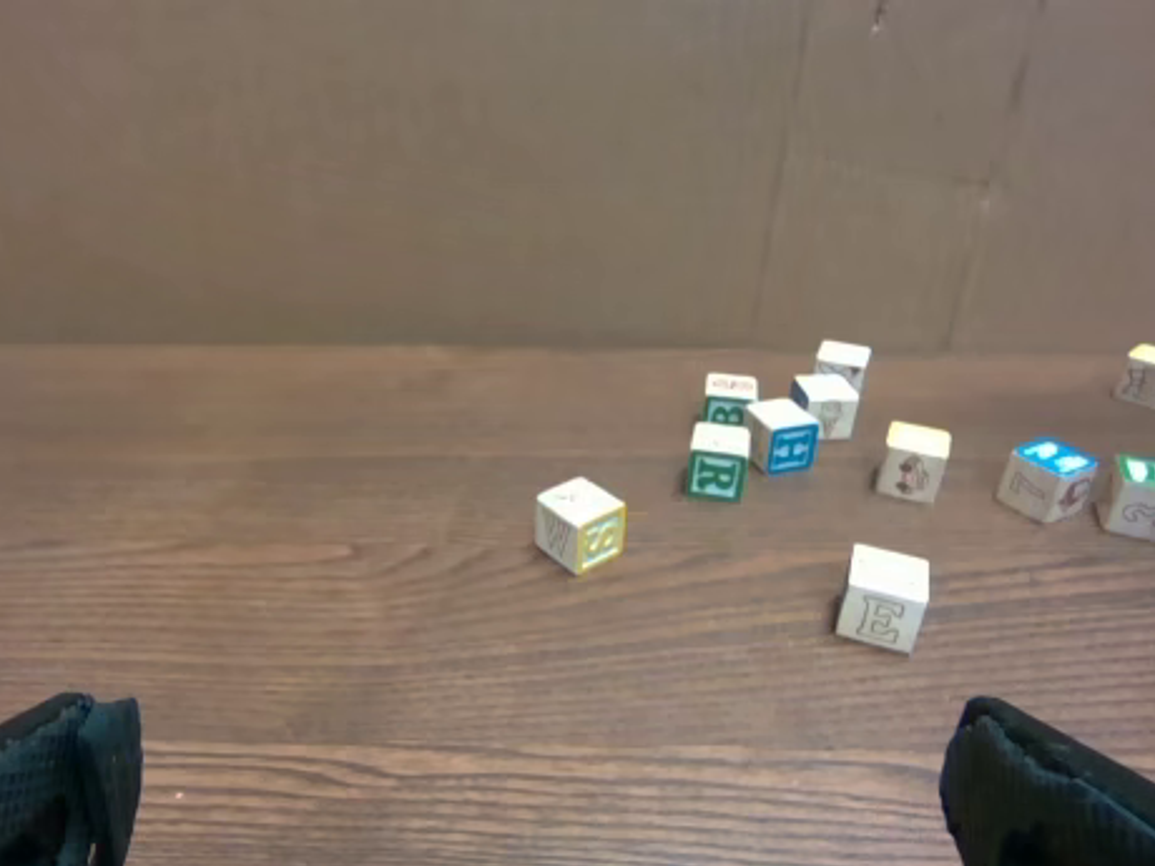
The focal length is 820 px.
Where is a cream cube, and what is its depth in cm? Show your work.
Location: (822, 390)
Edges: (824, 375), (824, 438)
Apparent size = 438 - 375 = 63 px
Real size ≈ 3.8 cm
Depth = focal length × real size / apparent size = 820 × 3.8 / 63 = 49.5 cm
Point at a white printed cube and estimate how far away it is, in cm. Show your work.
Location: (890, 576)
Edges: (874, 642), (896, 552)
Apparent size = √((896 - 874)² + (642 - 552)²) = 93 px
Real size ≈ 3.9 cm
Depth = focal length × real size / apparent size = 820 × 3.9 / 93 = 34.4 cm
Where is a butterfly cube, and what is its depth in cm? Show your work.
Location: (1045, 485)
Edges: (1033, 518), (1063, 444)
Apparent size = √((1063 - 1033)² + (518 - 444)²) = 80 px
Real size ≈ 4.2 cm
Depth = focal length × real size / apparent size = 820 × 4.2 / 80 = 43.0 cm
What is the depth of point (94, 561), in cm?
39.7
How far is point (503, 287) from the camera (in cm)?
62.6
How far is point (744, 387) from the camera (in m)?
0.489
